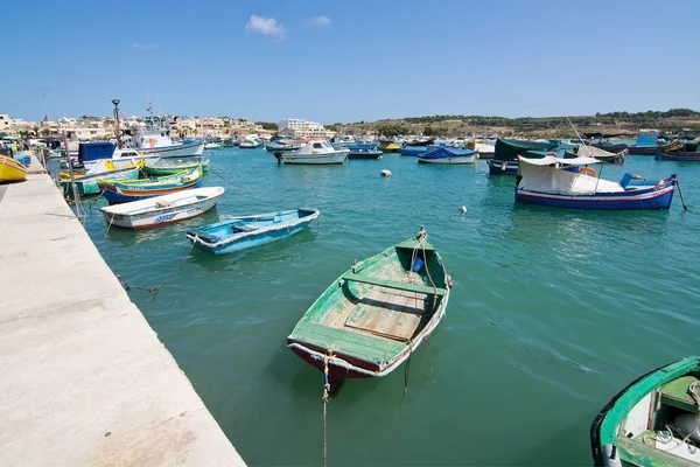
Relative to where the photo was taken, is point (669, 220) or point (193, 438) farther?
point (669, 220)

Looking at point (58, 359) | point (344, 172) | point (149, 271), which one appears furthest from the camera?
point (344, 172)

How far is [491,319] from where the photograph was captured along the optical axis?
28.2 ft

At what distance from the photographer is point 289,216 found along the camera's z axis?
1539 centimetres

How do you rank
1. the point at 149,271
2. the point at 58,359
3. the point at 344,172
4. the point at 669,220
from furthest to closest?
the point at 344,172
the point at 669,220
the point at 149,271
the point at 58,359

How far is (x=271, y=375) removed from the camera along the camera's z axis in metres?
6.52

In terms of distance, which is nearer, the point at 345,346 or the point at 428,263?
the point at 345,346

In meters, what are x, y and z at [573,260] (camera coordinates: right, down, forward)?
(7.85, 0.96, 12.48)

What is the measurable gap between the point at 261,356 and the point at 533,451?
4.86m

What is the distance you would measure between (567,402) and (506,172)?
32293 mm

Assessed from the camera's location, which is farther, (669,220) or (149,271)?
(669,220)

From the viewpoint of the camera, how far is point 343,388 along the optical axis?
601cm

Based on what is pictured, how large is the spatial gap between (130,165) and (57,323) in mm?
24835

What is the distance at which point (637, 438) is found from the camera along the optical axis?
13.8ft

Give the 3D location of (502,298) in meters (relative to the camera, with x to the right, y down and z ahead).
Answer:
(4.14, 1.76, 9.67)

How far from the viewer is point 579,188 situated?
777 inches

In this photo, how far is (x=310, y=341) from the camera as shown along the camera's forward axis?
218 inches

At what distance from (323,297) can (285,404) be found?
2.03m

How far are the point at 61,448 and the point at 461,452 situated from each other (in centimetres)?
477

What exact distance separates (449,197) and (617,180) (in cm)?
1845

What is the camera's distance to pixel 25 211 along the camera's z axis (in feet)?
39.5

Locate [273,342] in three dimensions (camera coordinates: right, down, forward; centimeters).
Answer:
(-162, 231, 752)

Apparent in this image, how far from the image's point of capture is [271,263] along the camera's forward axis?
12.0 meters
